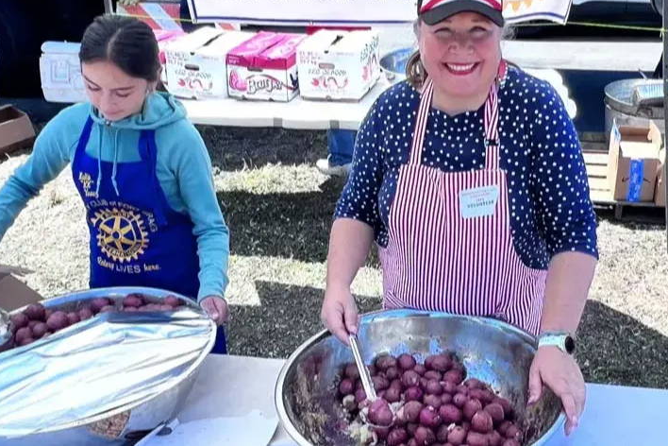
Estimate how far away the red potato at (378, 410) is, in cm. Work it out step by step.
Edge pixels: (379, 397), (379, 426)
Physical size ≈ 5.6 cm
Size in the image = 426 − 397 = 29 px
Focal length ≈ 740 px
Depth = focal length × physical size ÷ size in the image = 740 × 5.6 ÷ 29 = 142.9 cm
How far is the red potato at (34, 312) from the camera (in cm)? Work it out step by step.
Edge pixels: (22, 312), (46, 312)
Physical size ≈ 5.6 cm
Size in the image = 46 − 22 = 24 px
Depth = focal length × physical size ÷ size in the image = 740 × 5.6 ÷ 24 = 172.7 cm
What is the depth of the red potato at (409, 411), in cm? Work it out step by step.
Edge pixels: (397, 411), (420, 411)
Physical size ≈ 4.4 cm
Size in the image = 420 − 397 = 23 px
Depth = focal length × physical size ÷ size in the image = 740 × 4.4 ÷ 23 = 141.6 cm
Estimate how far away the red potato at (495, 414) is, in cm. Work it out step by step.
Edge pixels: (489, 403), (503, 421)
Physical size ≈ 4.4 cm
Size in the image = √((503 − 489)² + (421 − 403)²) = 23 px
Depth = focal length × physical size ÷ size in the image = 740 × 4.4 ÷ 23 = 141.6 cm
